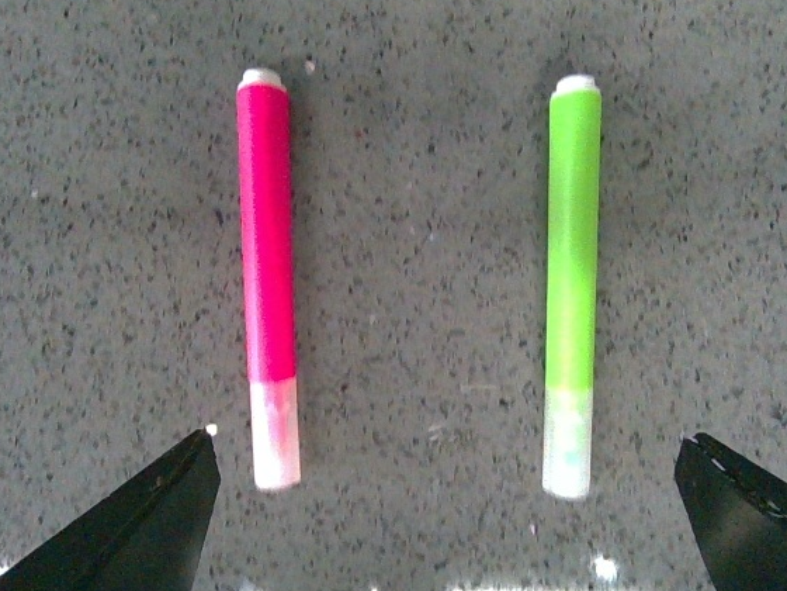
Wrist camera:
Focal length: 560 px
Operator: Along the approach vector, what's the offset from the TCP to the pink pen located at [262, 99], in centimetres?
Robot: 10.5cm
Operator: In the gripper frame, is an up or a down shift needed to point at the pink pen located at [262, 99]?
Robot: Up
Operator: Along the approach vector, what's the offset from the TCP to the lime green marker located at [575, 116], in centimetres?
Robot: 10.0cm
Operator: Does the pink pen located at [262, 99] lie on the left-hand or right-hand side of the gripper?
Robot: Left
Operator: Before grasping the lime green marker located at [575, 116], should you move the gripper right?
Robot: Yes
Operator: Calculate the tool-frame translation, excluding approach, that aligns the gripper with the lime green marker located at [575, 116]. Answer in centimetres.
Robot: Right: 4.6cm, up: 4.0cm
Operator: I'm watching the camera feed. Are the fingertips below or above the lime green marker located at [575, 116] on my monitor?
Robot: Below
